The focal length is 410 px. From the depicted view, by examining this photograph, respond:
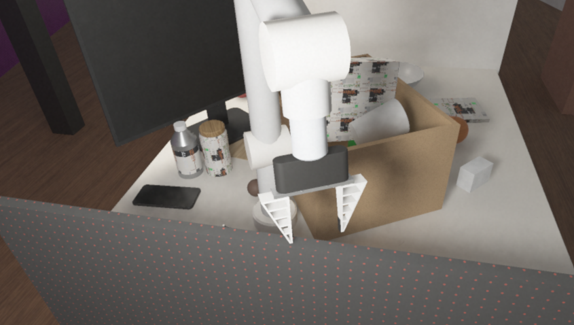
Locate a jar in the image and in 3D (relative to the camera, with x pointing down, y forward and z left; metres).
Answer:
(215, 148), at (-0.034, 1.012, 0.175)

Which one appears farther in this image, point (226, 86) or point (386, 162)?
point (226, 86)

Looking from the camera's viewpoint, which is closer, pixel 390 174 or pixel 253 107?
pixel 253 107

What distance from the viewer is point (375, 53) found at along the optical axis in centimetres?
156.6

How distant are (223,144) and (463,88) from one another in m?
0.863

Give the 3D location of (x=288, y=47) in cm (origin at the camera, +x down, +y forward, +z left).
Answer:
(-11.6, 41.7, -0.1)

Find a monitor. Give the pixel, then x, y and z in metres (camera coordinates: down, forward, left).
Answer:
(162, 62), at (-0.248, 1.028, 0.312)

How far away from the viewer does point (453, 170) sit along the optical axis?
3.405 ft

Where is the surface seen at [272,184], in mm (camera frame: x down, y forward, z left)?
(45, 833, 29)

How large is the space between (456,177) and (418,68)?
1.751 ft

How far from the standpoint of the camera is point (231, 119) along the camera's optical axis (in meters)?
1.286

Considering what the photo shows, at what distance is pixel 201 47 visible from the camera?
1.083 metres

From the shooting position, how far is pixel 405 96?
947mm

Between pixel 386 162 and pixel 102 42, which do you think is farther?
pixel 102 42

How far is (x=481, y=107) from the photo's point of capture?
1260mm

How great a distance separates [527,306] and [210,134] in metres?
0.721

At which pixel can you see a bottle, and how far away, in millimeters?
(186, 151), 1023 millimeters

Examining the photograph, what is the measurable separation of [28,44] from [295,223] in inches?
84.30

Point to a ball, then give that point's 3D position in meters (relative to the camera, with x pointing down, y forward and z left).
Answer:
(253, 187), at (0.060, 0.973, 0.079)

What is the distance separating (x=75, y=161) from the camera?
2.380 meters

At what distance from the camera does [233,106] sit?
138.0 cm
